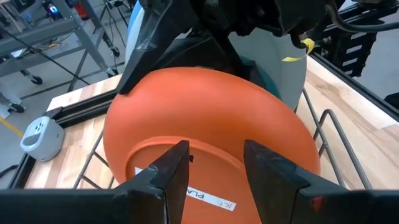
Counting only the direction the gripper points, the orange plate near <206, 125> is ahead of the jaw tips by 20 millimeters.
